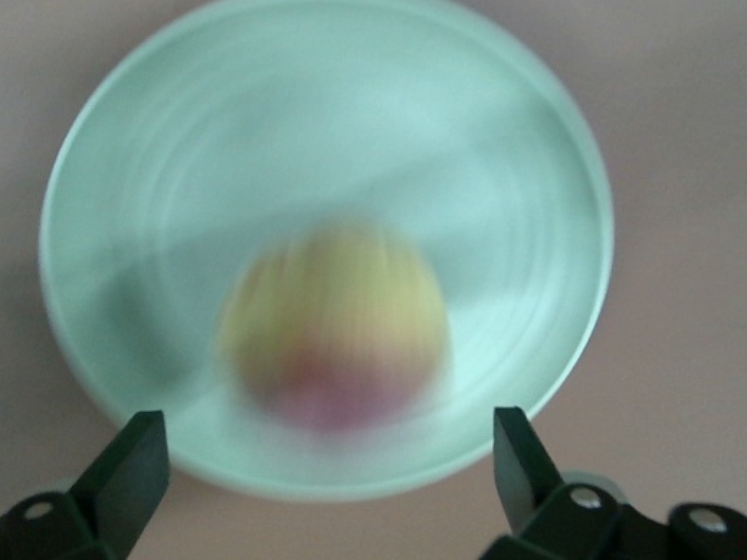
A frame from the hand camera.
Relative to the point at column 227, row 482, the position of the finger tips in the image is higher.
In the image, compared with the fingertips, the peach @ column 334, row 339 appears higher.
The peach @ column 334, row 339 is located 59 millimetres from the end effector's fingertips.
